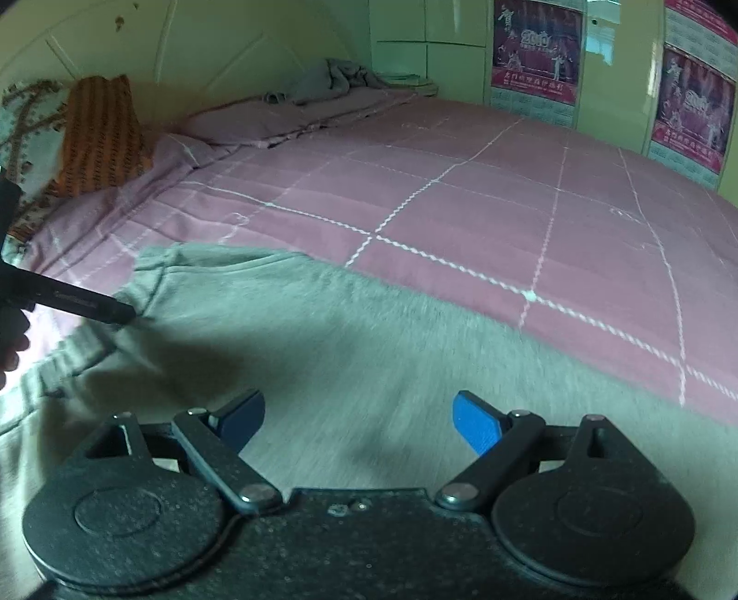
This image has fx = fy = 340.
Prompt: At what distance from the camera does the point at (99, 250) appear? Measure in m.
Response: 0.369m

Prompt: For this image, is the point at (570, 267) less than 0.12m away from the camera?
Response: No

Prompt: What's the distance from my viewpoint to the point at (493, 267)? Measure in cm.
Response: 28.4cm

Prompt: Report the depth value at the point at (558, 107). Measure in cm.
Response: 104.5cm

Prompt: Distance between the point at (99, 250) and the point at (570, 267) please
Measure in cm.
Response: 57.4cm

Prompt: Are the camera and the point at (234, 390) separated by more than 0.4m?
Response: No

